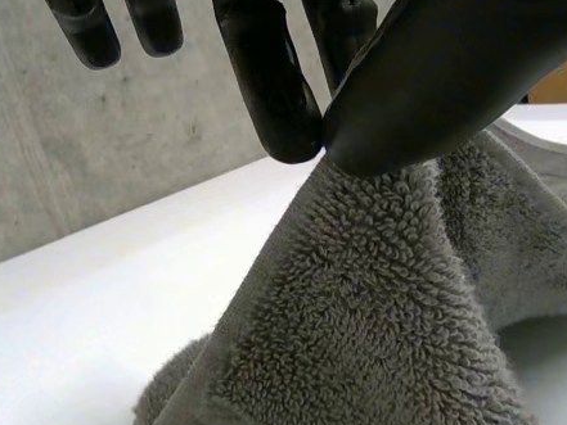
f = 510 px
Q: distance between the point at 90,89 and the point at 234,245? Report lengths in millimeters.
318 mm.

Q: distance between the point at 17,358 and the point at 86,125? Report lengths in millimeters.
356 mm.

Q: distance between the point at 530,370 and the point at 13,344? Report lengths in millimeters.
365 mm.

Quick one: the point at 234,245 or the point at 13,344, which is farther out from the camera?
The point at 234,245.

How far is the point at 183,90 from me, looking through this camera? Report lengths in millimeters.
727 mm.

